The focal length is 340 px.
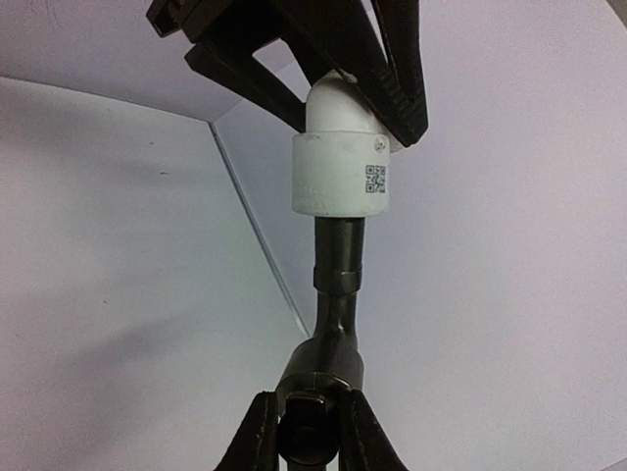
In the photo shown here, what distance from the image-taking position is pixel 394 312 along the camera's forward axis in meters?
0.639

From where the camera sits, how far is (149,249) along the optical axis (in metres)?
0.440

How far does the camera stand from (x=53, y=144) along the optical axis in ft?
1.174

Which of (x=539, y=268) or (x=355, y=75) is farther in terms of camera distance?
(x=539, y=268)

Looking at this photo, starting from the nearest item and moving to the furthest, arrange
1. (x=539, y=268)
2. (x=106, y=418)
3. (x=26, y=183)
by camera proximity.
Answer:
(x=106, y=418) → (x=26, y=183) → (x=539, y=268)

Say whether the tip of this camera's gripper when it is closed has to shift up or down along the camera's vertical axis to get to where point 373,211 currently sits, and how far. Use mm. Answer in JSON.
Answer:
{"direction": "up", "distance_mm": 60}

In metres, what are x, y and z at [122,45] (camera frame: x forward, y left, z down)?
(0.415, 0.285, -0.296)

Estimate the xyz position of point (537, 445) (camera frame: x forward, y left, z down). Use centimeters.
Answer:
(51.5, -50.2, 45.5)

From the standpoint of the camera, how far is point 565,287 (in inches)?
19.66

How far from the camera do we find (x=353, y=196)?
11.0 centimetres

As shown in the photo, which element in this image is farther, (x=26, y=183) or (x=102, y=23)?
(x=102, y=23)

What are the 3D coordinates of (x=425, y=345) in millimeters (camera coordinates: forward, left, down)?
(616, -236, 216)

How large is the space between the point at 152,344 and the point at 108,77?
17.08 inches

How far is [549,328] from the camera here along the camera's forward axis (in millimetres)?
514

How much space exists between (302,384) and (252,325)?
19.00 inches

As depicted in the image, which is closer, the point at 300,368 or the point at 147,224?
the point at 300,368

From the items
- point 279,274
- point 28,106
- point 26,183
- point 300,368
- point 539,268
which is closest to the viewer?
point 300,368

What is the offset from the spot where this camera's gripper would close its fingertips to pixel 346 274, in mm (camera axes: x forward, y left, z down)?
(24, -12, -38)

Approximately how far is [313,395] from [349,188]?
65 millimetres

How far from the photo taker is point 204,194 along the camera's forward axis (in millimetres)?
602

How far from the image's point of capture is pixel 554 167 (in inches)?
19.58

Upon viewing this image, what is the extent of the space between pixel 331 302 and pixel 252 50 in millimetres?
104

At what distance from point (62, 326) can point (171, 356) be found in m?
0.148

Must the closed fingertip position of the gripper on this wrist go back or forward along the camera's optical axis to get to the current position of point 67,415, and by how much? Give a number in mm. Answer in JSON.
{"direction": "forward", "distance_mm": 148}

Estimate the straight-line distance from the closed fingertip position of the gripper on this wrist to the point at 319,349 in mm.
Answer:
18

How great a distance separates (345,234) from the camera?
116 mm

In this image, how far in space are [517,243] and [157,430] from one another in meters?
0.635
